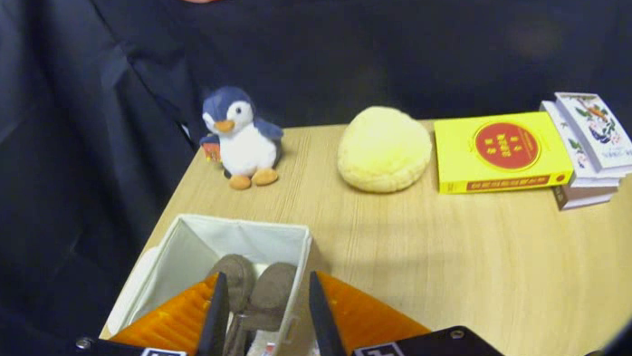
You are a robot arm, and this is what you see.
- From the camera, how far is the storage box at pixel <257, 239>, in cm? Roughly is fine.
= 37
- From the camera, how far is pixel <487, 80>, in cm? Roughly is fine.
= 60
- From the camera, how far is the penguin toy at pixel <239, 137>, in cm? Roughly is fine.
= 56
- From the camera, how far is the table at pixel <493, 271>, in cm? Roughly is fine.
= 39
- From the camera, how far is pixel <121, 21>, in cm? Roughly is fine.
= 64
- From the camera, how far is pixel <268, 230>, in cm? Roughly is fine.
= 34
